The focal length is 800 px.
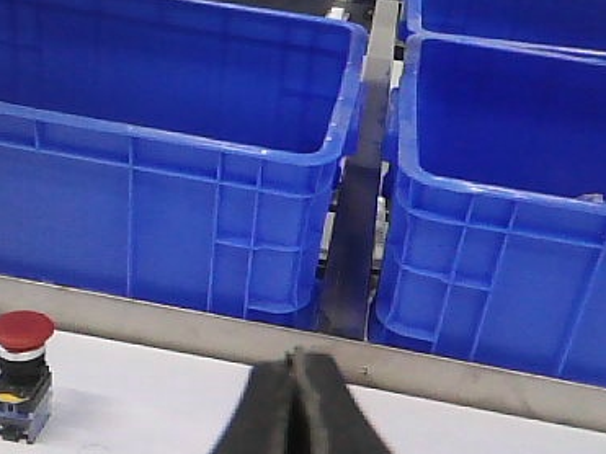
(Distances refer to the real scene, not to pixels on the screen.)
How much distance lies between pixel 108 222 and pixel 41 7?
34.5 centimetres

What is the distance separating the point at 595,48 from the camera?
1.051 metres

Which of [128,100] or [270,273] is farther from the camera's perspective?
[128,100]

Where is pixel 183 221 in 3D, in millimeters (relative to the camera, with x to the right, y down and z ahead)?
(-87, -4, 581)

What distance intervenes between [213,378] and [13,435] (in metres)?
0.146

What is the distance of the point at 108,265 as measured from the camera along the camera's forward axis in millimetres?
613

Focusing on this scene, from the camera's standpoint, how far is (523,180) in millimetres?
842

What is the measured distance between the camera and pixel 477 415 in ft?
1.966

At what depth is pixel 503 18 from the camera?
1.051 meters

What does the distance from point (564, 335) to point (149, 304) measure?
305 millimetres

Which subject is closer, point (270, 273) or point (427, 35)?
point (270, 273)

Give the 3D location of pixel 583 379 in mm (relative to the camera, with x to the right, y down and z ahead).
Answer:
(206, 112, 604)

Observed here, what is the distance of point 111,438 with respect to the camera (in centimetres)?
52.2

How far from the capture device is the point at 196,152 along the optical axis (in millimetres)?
547

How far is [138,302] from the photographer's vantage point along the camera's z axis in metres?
0.614

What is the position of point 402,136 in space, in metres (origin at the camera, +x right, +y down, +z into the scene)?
(0.072, -0.066, 0.586)

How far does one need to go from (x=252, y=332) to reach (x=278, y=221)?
0.095 m

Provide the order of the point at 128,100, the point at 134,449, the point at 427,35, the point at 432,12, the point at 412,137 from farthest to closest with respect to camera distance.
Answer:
1. the point at 432,12
2. the point at 128,100
3. the point at 427,35
4. the point at 412,137
5. the point at 134,449

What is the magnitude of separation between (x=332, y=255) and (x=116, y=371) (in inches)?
8.34

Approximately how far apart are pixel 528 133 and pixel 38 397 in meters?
0.540

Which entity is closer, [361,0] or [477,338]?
[477,338]

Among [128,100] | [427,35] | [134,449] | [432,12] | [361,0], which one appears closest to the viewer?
[134,449]

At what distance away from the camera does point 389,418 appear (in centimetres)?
58.1
